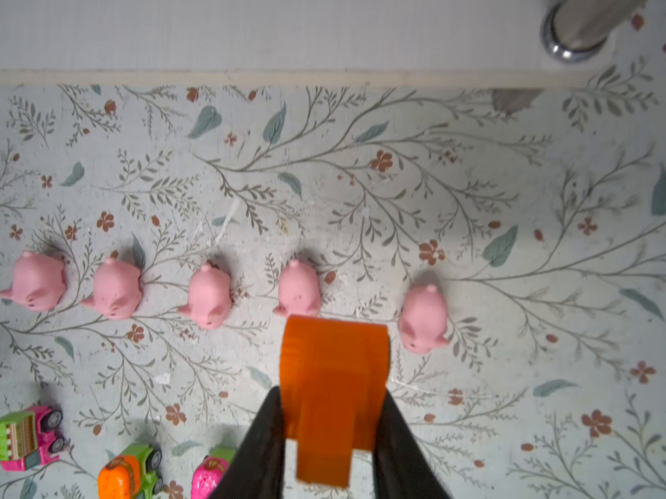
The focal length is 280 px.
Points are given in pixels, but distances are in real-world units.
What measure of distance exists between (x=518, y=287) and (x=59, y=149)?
400 mm

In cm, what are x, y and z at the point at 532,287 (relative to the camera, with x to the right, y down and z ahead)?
(14.6, 2.6, 20.7)

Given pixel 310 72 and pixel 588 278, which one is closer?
pixel 310 72

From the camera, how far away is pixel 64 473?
10.22 inches

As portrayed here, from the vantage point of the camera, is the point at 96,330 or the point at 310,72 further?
the point at 96,330

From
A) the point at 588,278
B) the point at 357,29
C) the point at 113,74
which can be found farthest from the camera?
the point at 588,278

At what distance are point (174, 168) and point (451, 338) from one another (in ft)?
0.852

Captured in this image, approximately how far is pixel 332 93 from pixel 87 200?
0.232m

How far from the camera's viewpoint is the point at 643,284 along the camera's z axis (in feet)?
0.650

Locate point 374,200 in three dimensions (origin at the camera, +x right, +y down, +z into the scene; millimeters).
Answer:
(32, -36, 218)

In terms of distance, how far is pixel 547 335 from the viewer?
20.7 cm

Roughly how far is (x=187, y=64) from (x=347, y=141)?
115mm

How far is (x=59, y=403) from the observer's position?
0.844 feet

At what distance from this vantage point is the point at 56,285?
241 mm

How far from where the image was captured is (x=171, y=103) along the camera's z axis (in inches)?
9.21

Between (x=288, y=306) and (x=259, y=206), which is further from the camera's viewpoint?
(x=259, y=206)

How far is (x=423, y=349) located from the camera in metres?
0.197

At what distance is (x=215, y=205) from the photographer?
23.3cm

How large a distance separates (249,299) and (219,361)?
0.185 feet

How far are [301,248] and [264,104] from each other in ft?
0.372

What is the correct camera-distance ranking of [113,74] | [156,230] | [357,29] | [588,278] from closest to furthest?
1. [357,29]
2. [113,74]
3. [588,278]
4. [156,230]

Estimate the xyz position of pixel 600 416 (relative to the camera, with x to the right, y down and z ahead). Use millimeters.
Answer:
(192, 112, 205)

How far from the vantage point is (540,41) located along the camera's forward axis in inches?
5.57
